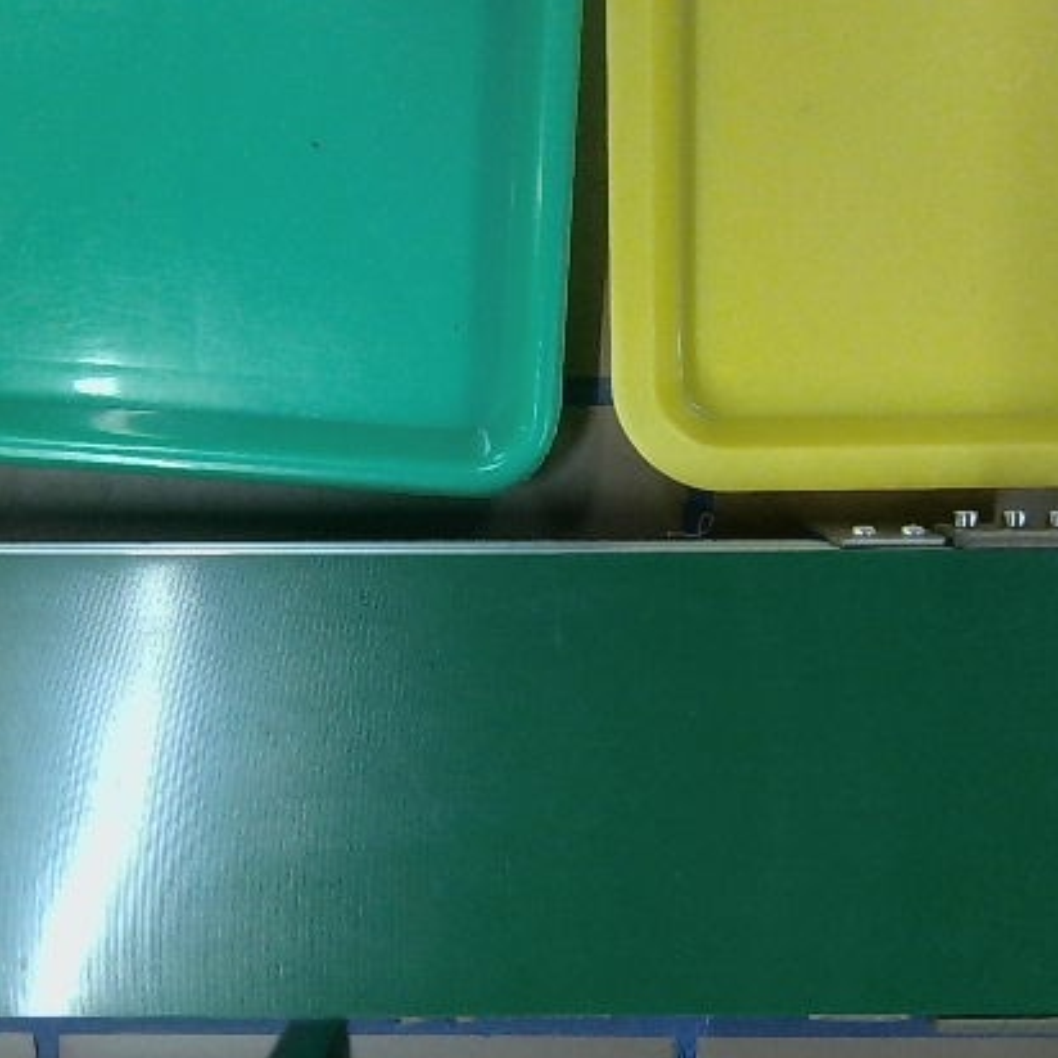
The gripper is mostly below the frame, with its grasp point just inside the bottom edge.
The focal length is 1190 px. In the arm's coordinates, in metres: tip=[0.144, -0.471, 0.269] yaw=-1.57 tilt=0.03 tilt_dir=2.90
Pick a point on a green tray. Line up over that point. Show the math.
Green tray: pixel (234, 234)
Where the gripper would land: (665, 720)
Offset right in the picture ~ -0.142 m
Offset up in the picture ~ 0.157 m
Picture right, in the arm's axes = (cos(yaw), sin(yaw)) = (cos(-1.57), sin(-1.57)) = (0.001, -1.000)
Picture up, in the arm's axes = (-sin(yaw), cos(yaw)) = (1.000, 0.001)
Move = offset right * picture right + offset up * picture up = -0.142 * (0.001, -1.000) + 0.157 * (1.000, 0.001) = (0.157, 0.142) m
Target = tip + move = (0.144, -0.471) + (0.157, 0.142) = (0.301, -0.329) m
Distance to move = sqrt(0.157**2 + 0.142**2) = 0.212 m
Lined up already (within 0.02 m)? 0.212 >= 0.02, so no
